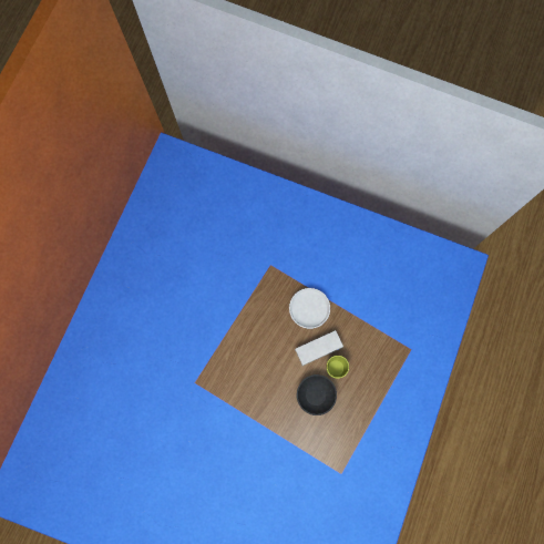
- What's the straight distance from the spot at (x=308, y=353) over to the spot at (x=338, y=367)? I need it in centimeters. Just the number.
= 7.2
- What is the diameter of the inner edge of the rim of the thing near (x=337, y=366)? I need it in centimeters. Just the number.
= 4.2
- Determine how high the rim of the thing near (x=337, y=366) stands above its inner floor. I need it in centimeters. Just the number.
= 4.1
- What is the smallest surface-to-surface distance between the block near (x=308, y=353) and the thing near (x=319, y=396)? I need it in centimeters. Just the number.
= 2.6
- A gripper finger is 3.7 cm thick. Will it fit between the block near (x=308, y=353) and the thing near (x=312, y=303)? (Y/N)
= N
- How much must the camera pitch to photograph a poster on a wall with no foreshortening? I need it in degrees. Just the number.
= 76
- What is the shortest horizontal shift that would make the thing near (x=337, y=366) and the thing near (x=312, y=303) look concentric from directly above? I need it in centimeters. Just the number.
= 13.7
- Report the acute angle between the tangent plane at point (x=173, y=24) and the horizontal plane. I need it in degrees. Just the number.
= 90
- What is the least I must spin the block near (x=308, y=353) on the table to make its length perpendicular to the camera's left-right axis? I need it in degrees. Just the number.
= 70
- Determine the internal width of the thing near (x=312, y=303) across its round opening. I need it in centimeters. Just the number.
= 8.3
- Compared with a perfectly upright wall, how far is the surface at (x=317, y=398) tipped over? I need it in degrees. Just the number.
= 89
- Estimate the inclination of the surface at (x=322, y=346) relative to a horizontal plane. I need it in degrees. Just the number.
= 0
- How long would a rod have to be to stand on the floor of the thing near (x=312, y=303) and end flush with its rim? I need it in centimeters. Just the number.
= 1.5
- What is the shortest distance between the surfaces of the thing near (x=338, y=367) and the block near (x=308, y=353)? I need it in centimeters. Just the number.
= 1.2
